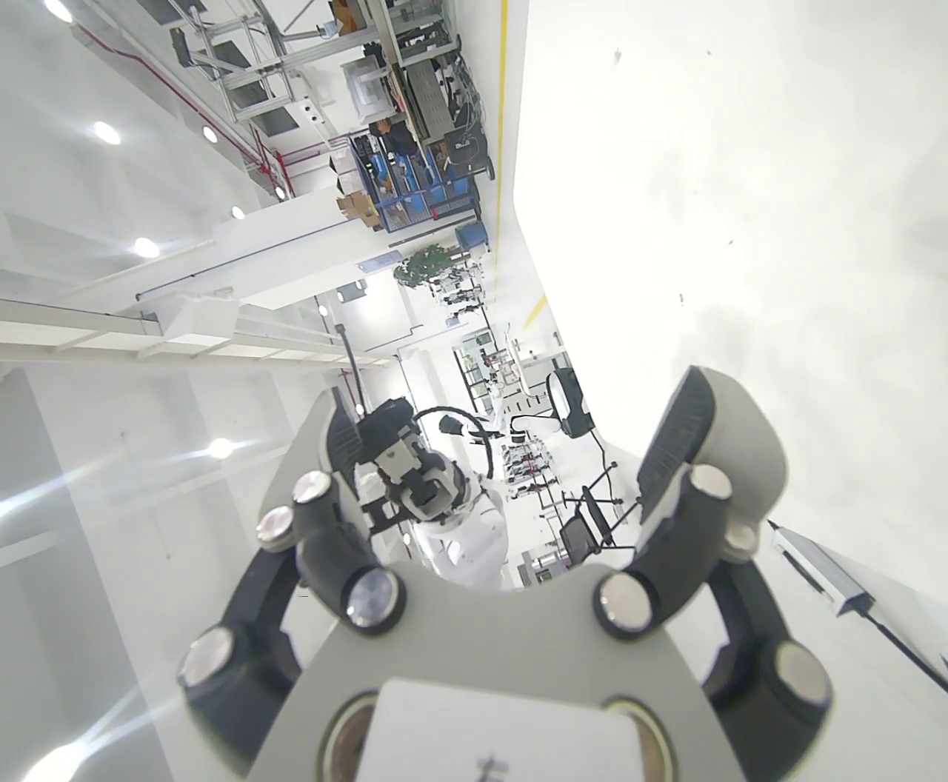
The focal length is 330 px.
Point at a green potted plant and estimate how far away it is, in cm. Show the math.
Position in the image: (421, 265)
Endpoints: (398, 282), (447, 250)
Size in pixels = sqrt((447 - 398)^2 + (282 - 250)^2) = 59 px
Actual size: about 113.9 cm
Depth = focal length * actual size / size in pixels = 330 * 113.9 / 59 = 637.1 cm
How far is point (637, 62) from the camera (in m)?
0.25
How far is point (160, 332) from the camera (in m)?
5.09
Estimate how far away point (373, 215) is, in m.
5.10
